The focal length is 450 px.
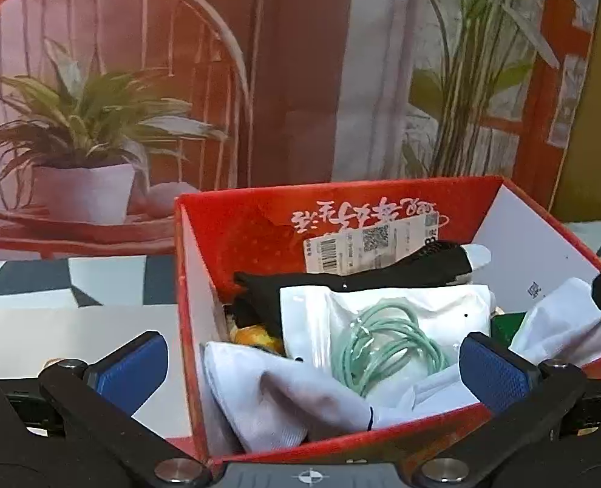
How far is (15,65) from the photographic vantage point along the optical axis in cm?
42.8

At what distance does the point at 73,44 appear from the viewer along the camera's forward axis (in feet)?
1.413

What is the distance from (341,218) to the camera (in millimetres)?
371

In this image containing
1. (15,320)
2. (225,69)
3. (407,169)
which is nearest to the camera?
(15,320)

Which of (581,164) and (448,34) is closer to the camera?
(448,34)

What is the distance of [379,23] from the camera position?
18.65 inches

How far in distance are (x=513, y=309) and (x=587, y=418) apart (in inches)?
11.64

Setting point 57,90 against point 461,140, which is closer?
point 57,90

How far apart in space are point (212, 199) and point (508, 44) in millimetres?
437

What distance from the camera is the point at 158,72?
470 mm

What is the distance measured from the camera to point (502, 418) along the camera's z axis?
0.072 metres

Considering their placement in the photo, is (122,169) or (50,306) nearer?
(50,306)

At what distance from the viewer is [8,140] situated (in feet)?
1.564

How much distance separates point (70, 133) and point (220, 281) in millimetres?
295

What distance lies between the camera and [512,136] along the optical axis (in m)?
0.579

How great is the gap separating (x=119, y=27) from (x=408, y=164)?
1.308ft

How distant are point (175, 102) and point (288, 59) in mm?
139

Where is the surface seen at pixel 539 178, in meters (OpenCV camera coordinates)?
(0.367, -0.098, 0.625)

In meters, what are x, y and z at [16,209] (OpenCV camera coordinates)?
(-0.388, -0.044, 0.531)

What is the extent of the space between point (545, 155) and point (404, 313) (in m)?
0.473

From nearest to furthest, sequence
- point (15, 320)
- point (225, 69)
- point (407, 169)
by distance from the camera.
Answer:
1. point (15, 320)
2. point (225, 69)
3. point (407, 169)

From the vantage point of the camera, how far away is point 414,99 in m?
0.533

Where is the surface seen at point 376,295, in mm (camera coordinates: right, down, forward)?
(49, 33, 287)
